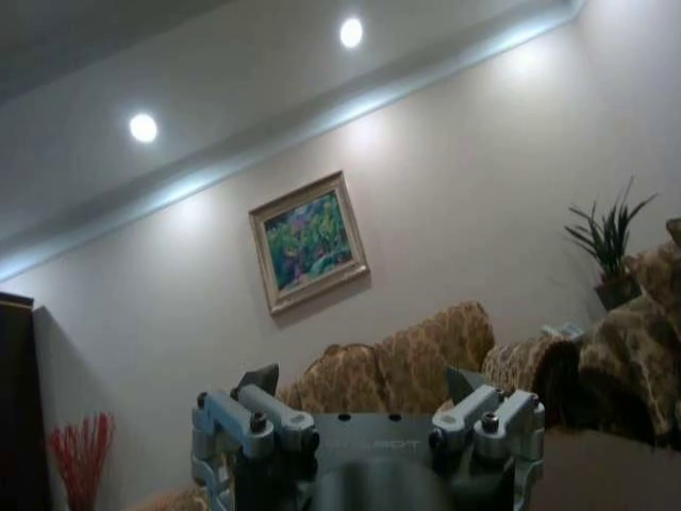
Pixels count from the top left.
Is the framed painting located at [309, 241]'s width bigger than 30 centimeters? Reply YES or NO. YES
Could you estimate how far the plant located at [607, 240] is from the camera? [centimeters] ~238.9 centimeters
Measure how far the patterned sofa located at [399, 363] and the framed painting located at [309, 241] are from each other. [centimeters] ~103.9 centimeters
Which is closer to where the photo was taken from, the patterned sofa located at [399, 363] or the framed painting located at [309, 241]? the patterned sofa
